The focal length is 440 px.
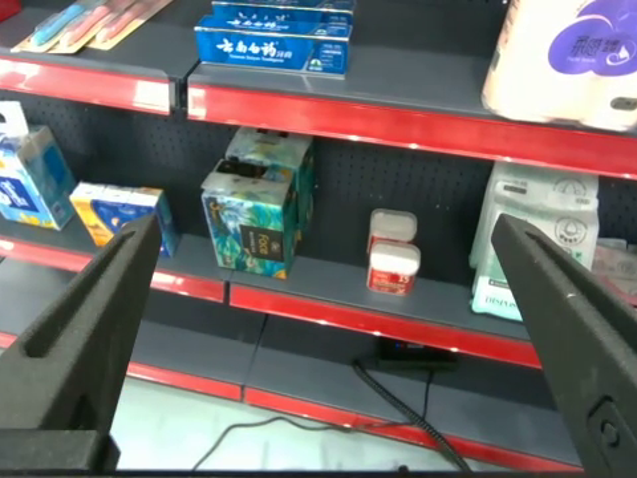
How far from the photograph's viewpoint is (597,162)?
472 mm

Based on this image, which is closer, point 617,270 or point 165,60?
point 165,60

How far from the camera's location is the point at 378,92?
1.598ft

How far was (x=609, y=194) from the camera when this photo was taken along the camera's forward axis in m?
0.836

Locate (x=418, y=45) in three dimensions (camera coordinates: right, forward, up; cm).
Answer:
(13.1, 57.6, 25.1)

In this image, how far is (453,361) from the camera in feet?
3.510

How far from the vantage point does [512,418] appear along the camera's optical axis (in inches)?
40.66

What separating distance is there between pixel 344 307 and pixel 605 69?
48.9 cm

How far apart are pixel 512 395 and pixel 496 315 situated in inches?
16.60

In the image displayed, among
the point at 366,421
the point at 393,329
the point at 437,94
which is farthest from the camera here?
the point at 366,421

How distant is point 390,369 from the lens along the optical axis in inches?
41.71

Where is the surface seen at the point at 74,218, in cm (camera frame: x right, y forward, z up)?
(-47.4, 83.0, 4.0)

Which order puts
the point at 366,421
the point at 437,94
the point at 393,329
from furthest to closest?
1. the point at 366,421
2. the point at 393,329
3. the point at 437,94

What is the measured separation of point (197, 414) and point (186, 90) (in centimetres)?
80.5

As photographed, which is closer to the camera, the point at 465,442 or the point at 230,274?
the point at 230,274

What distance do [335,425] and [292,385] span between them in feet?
0.516

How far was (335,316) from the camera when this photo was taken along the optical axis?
0.764 meters

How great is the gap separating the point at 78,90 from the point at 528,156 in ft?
1.722

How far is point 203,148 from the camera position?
0.894 metres

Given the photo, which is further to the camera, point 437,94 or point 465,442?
point 465,442

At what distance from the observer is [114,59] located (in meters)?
0.513

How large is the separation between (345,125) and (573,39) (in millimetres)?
223

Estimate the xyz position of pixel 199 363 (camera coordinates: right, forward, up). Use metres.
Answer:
(-0.277, 1.007, -0.292)
